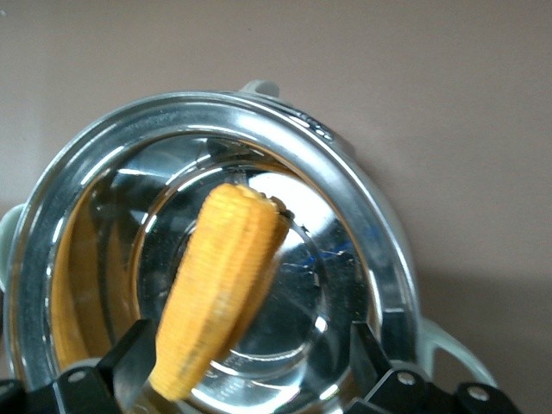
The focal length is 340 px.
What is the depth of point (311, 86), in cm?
29.1
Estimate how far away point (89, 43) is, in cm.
37.4
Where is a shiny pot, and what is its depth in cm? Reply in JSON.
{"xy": [97, 241], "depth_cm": 22.4}
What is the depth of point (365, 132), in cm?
27.6
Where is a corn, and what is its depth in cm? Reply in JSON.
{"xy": [230, 246], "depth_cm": 18.4}
